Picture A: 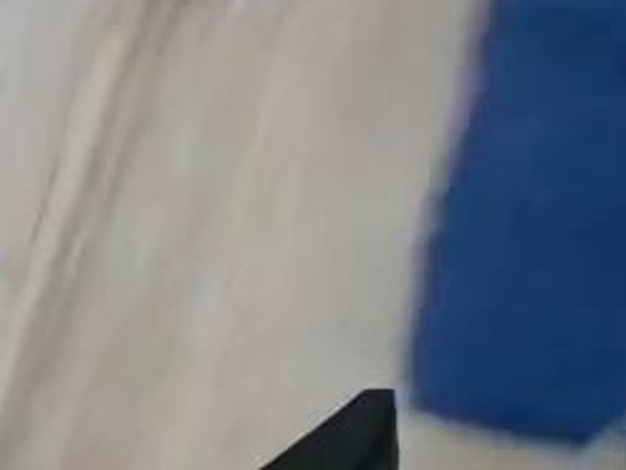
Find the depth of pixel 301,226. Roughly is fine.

about 18 centimetres

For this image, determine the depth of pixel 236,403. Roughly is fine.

about 18 centimetres

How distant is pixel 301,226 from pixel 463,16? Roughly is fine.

about 6 centimetres

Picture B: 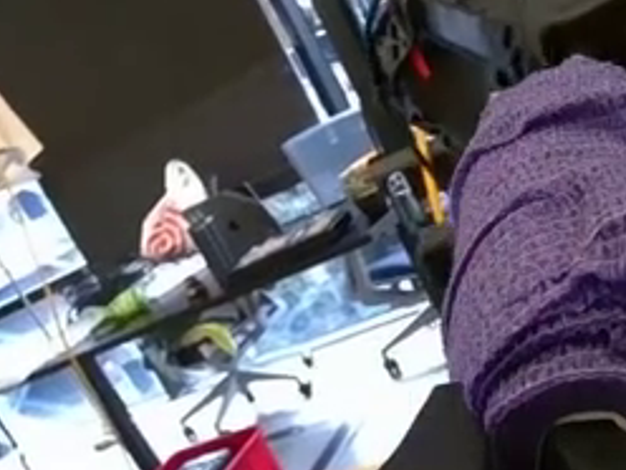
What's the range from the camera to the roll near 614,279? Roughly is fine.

about 10 centimetres

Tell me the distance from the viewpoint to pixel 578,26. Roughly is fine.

about 26 centimetres

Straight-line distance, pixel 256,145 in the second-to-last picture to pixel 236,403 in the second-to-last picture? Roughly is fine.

about 6 centimetres

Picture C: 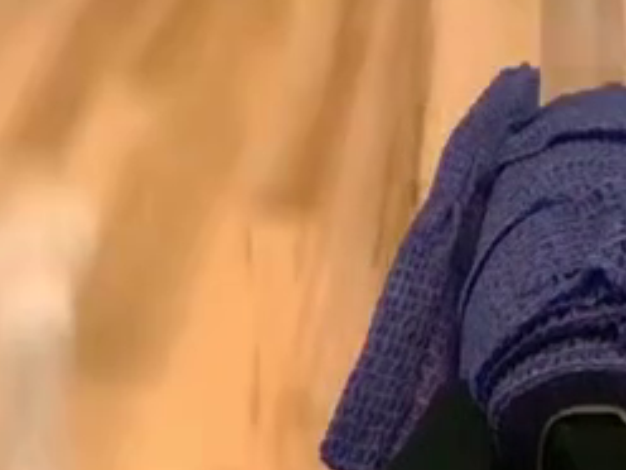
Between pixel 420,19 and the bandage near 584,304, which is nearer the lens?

the bandage near 584,304

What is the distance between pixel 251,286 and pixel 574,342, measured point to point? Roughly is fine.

about 25 centimetres

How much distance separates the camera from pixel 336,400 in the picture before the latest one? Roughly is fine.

about 327 centimetres

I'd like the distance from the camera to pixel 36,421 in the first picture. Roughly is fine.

about 19 centimetres

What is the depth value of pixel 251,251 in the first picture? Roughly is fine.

about 18 centimetres

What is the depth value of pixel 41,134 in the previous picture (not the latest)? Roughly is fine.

about 375 centimetres

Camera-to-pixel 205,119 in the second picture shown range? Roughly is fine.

about 352 centimetres

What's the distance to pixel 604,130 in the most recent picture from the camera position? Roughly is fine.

about 12 centimetres

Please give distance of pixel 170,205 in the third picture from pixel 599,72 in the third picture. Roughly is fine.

about 21 centimetres

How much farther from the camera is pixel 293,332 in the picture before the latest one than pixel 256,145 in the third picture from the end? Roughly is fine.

351 centimetres

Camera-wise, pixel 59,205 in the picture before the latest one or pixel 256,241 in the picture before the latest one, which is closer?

pixel 256,241 in the picture before the latest one

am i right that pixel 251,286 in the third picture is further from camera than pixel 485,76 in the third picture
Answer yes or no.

no

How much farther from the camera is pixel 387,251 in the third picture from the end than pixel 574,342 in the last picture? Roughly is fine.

8 centimetres

